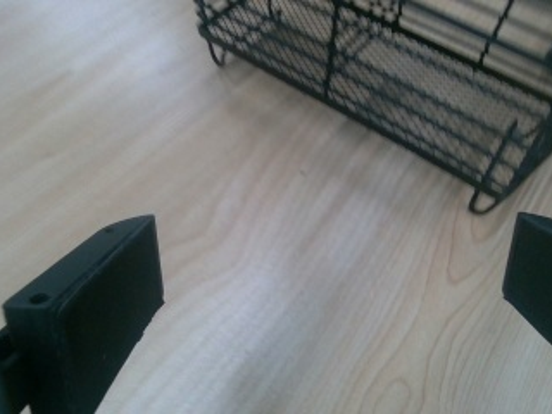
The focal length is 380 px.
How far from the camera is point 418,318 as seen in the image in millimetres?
171

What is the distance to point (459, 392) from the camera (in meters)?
0.16

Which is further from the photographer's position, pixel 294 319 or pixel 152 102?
pixel 152 102

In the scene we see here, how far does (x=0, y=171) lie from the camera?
22.2cm

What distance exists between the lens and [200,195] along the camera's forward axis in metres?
0.21

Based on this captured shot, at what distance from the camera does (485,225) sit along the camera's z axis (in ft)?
0.64

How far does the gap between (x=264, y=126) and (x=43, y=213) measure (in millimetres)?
133

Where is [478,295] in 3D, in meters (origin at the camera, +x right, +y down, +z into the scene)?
(0.098, 0.043, 0.176)

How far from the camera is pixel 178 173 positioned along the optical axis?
8.58 inches

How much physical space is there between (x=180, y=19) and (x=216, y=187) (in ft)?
0.53

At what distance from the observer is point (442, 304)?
0.572ft

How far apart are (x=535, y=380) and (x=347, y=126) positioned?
0.531 feet

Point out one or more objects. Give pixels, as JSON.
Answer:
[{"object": "wire basket", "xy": [447, 95]}]

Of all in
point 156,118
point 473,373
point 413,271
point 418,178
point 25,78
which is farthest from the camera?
point 25,78

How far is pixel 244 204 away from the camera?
0.676 ft

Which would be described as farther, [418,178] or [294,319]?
[418,178]

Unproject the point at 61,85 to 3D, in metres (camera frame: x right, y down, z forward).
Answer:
(-0.144, -0.082, 0.257)

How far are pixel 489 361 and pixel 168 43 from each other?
281 millimetres
